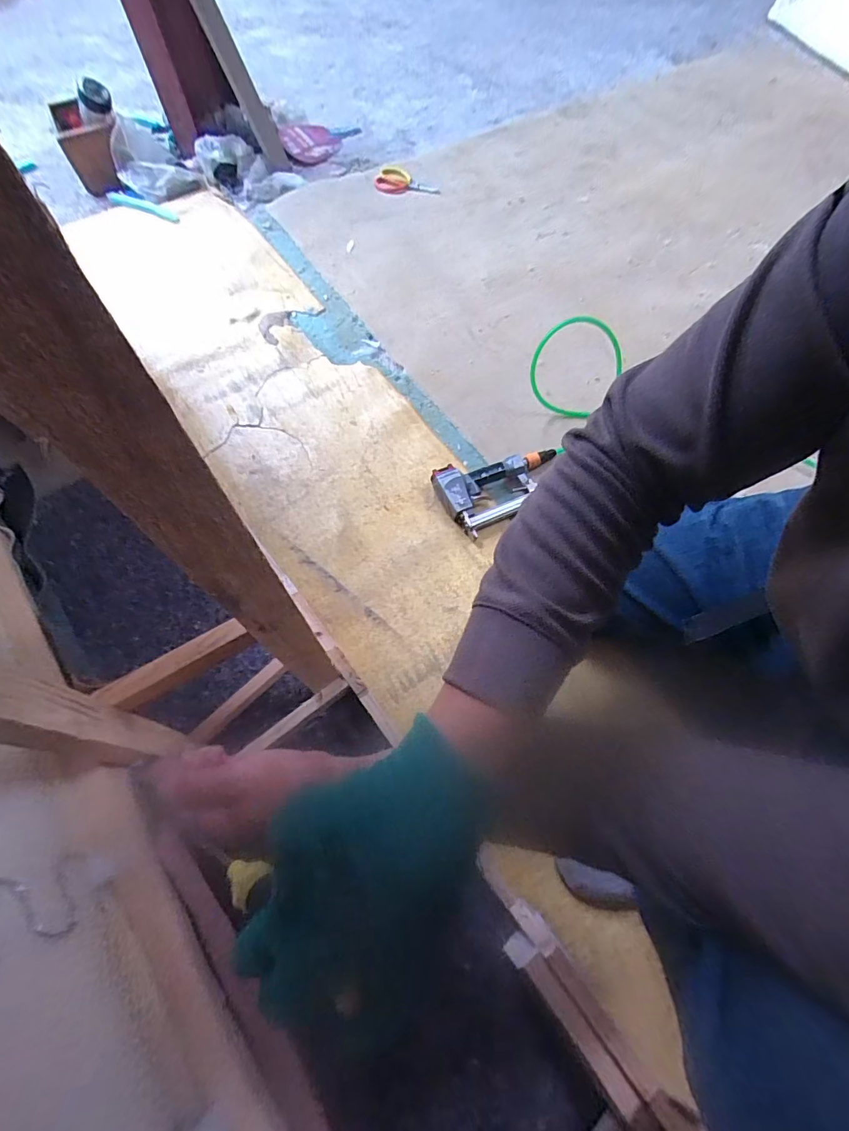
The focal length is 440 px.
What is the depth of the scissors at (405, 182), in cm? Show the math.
Edge pixels: (375, 188), (437, 188)
Real span parallel to the image plane ≈ 18.1 cm
Apparent span = 437 − 375 = 62 px
Distance = focal length × real span / apparent span = 440 × 18.1 / 62 = 128.5 cm
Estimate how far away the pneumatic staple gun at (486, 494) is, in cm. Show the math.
Edge pixels: (432, 473), (558, 453)
Real span parallel to the image plane ≈ 23.9 cm
Apparent span = √((558 − 432)² + (473 − 453)²) = 128 px
Distance = focal length × real span / apparent span = 440 × 23.9 / 128 = 82.2 cm
